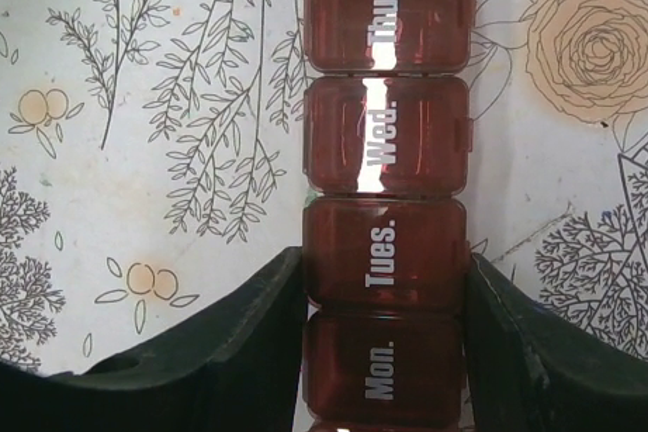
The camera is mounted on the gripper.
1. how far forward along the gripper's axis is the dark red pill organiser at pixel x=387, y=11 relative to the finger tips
about 32mm
